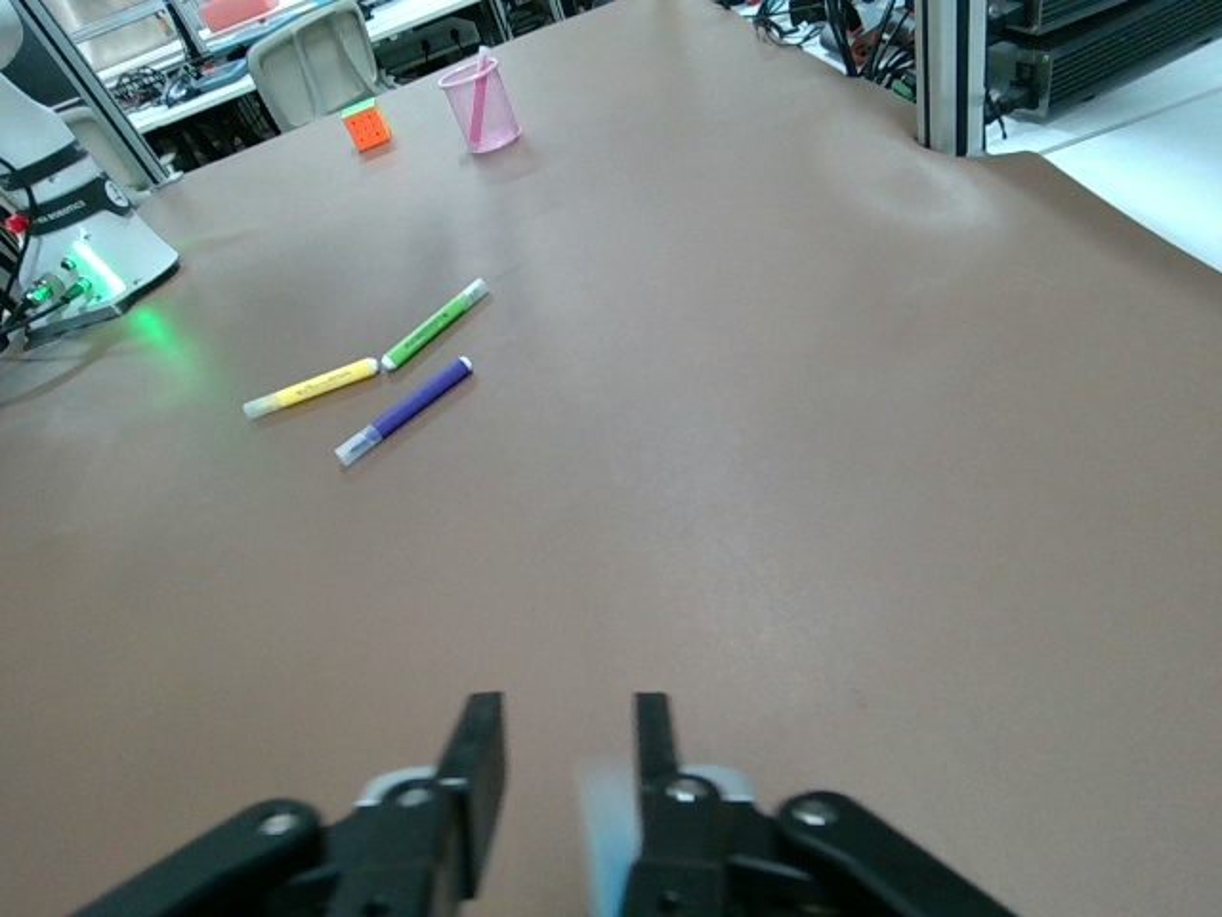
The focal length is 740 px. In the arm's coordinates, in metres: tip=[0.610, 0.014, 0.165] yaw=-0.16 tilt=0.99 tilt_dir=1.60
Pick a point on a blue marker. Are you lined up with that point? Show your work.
Blue marker: at (610, 849)
Spot straight below the gripper: below the image
Error right in the image ≈ -0.041 m
Error up in the image ≈ 0.040 m
Image right, in the arm's axes = (cos(yaw), sin(yaw)) = (cos(-0.16), sin(-0.16)) = (0.987, -0.159)
Image up, in the arm's axes = (-sin(yaw), cos(yaw)) = (0.159, 0.987)
Move = error right × image right + error up × image up = -0.041 × (0.987, -0.159) + 0.040 × (0.159, 0.987) = (-0.034, 0.046) m
New position = tip + move = (0.610, 0.014) + (-0.034, 0.046) = (0.576, 0.060) m
Length of the move = √((-0.034)² + 0.046²) = 0.057 m
Lined up (within 0.02 m)? 0.057 ≥ 0.02, so no
